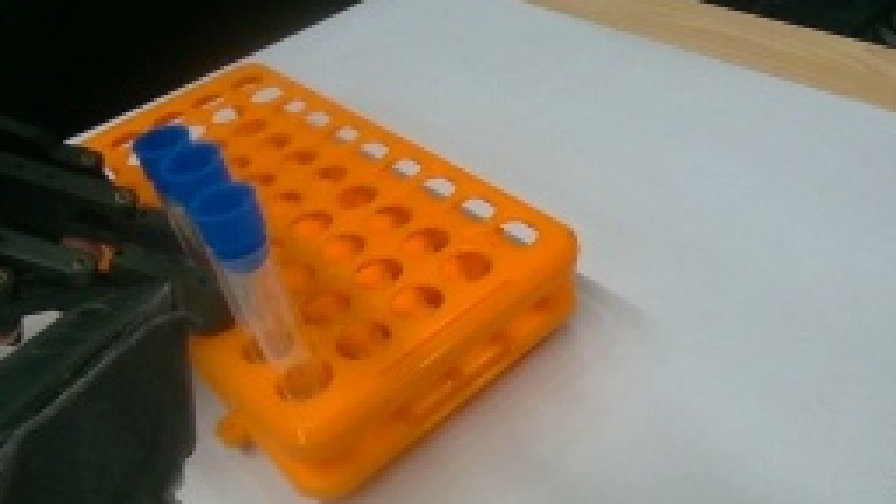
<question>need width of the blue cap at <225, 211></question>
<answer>0.6 inches, roughly.</answer>
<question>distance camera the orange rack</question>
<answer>It's roughly 10.4 inches from the lens.</answer>
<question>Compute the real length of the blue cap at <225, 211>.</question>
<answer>My estimate is 0.9 inches.</answer>
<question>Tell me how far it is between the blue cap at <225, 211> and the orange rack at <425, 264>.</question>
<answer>Somewhere around 3.5 inches.</answer>
